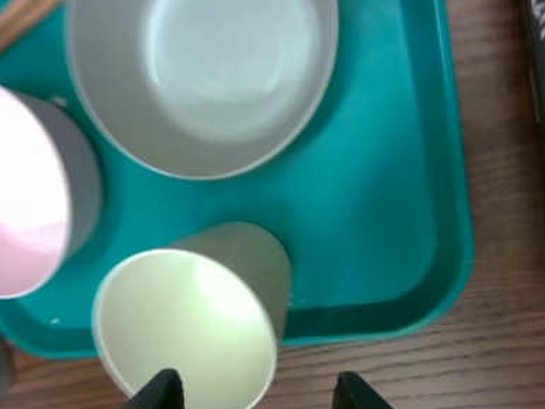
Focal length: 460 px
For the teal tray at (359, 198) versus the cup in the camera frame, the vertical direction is up.
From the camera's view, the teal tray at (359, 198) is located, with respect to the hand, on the right.
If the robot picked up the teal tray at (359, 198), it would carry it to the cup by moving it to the left in the frame.
